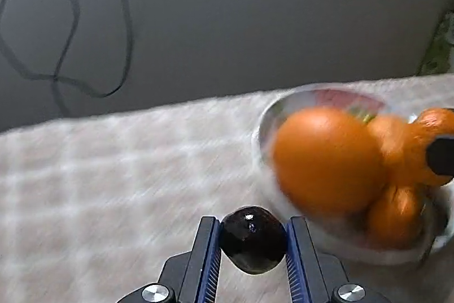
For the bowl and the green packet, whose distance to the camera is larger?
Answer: the green packet
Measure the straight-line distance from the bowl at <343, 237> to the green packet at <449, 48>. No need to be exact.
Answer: 867 millimetres
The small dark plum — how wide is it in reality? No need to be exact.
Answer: 24 millimetres
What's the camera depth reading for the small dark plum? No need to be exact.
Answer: 112 millimetres
